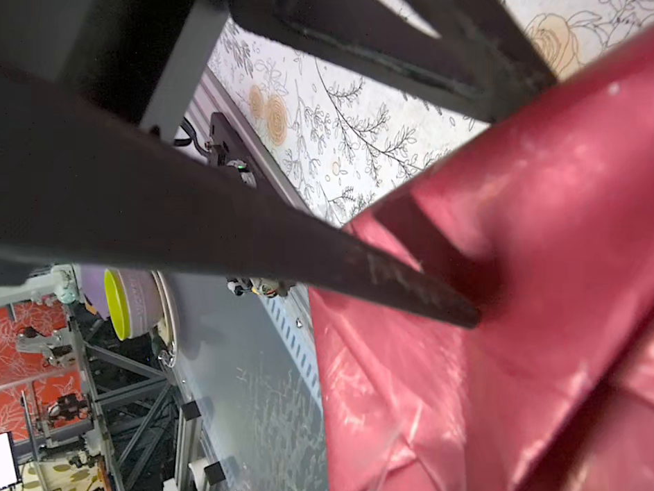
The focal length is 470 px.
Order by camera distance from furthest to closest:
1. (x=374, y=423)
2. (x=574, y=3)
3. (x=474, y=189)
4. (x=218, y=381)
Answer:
(x=218, y=381), (x=574, y=3), (x=374, y=423), (x=474, y=189)

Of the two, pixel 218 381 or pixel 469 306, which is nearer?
pixel 469 306

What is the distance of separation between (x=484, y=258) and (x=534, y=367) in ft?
0.064

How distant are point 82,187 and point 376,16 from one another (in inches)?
2.80

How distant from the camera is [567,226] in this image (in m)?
0.064

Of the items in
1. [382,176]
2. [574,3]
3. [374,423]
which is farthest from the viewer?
[382,176]

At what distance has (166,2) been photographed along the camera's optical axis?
0.328ft

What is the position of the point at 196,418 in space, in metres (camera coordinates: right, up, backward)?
(-0.220, -0.278, -0.792)

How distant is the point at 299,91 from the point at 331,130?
2.01 inches

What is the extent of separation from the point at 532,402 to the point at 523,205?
28 millimetres

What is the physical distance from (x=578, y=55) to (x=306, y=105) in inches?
8.59

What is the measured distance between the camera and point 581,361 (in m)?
0.060

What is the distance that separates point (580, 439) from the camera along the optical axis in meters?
0.061

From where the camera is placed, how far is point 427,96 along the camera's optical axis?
9.9cm

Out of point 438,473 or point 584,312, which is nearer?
point 584,312

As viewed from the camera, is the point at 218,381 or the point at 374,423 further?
the point at 218,381

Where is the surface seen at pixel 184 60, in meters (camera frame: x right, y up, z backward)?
(-0.031, 0.038, -0.109)

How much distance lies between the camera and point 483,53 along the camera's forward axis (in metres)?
0.077

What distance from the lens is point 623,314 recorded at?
5.5cm

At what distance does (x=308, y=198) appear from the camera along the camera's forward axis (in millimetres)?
387

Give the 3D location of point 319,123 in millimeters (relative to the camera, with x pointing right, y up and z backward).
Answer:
(-4, 83, -358)

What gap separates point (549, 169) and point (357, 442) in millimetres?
77

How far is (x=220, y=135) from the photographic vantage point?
19.64 inches
